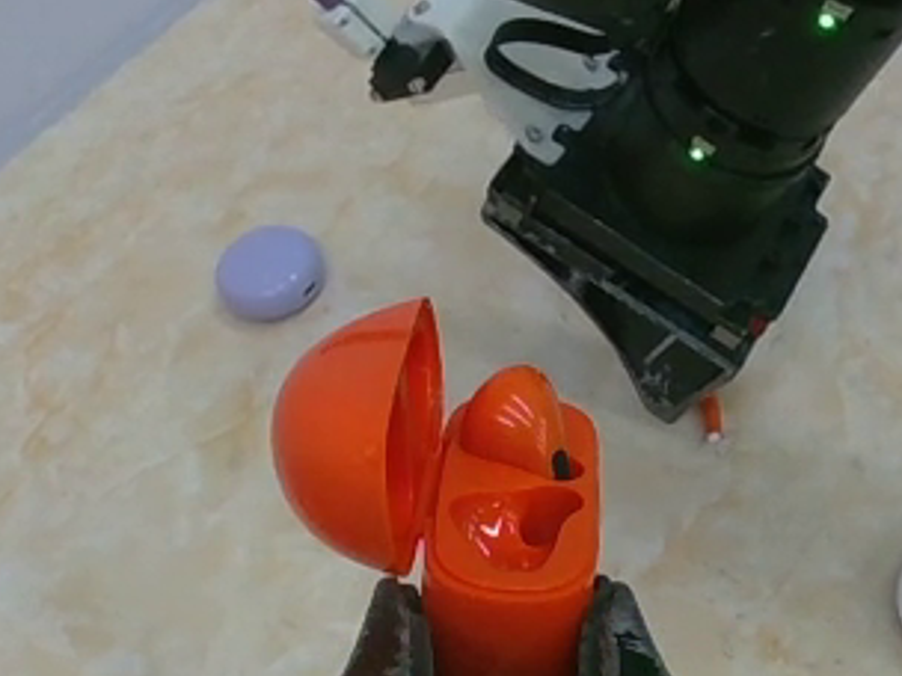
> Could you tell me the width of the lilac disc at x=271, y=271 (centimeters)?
4.9
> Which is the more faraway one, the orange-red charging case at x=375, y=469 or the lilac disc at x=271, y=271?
lilac disc
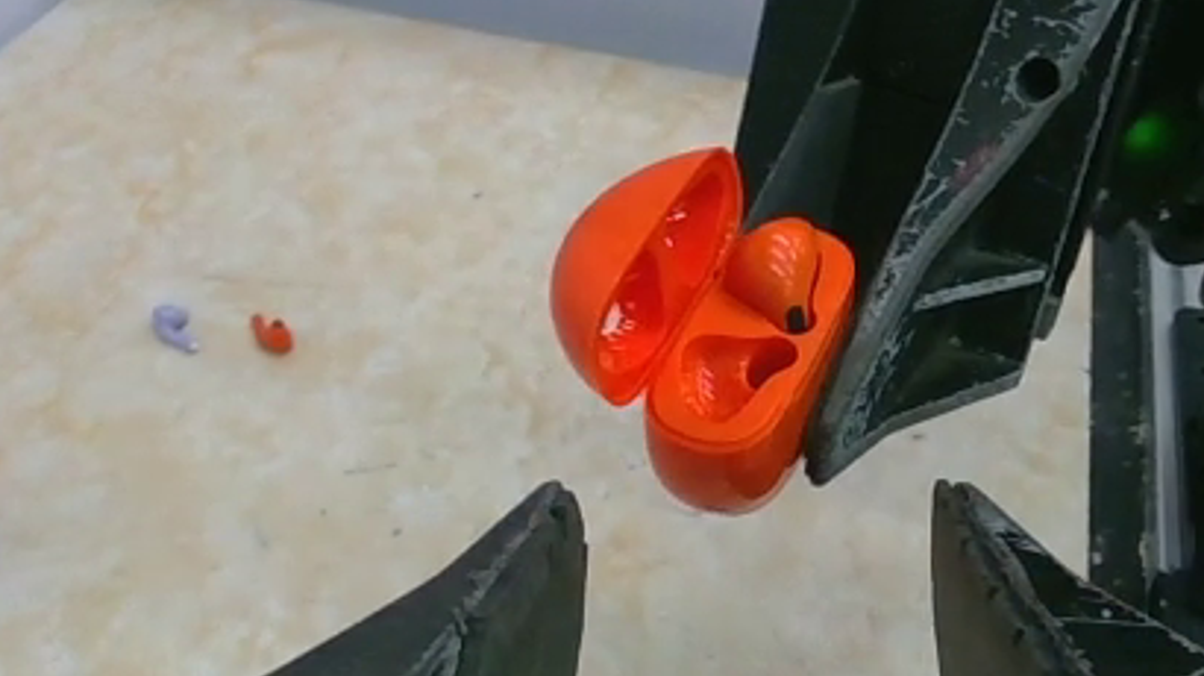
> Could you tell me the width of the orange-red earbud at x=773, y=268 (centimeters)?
1.3
